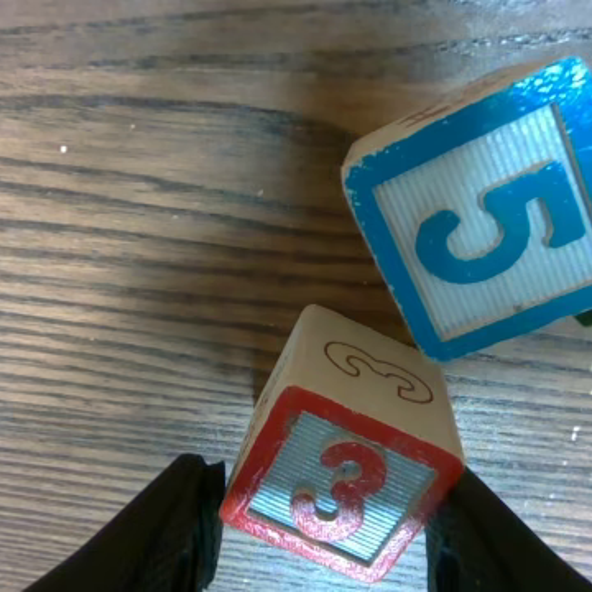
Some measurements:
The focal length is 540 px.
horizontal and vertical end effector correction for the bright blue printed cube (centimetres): right 2, up 5
